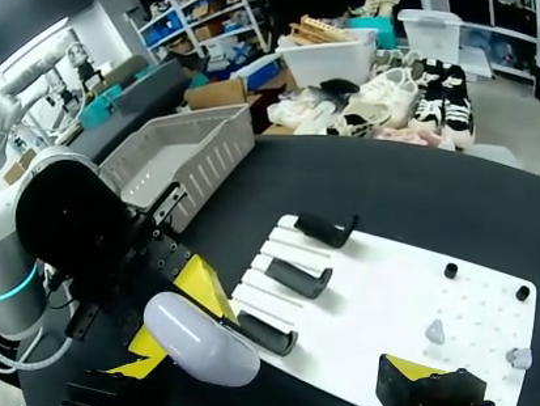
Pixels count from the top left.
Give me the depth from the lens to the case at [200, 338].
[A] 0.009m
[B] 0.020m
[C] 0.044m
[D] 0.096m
[D] 0.096m
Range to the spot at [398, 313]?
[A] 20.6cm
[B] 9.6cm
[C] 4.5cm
[A] 20.6cm
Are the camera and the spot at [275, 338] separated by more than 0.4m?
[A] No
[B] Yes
[A] No
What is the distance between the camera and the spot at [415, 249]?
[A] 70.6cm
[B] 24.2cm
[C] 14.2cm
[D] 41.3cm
[B] 24.2cm
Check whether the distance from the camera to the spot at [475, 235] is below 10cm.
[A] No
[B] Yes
[A] No
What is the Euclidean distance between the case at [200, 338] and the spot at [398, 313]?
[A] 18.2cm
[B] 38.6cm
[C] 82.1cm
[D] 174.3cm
[A] 18.2cm
